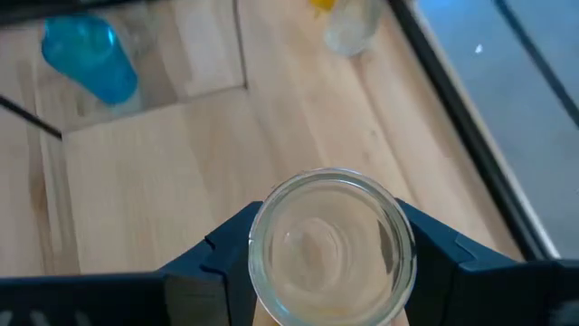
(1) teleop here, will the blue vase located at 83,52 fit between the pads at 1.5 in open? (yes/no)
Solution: No.
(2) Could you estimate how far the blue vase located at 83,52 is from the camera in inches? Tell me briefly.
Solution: Somewhere near 11.6 in.
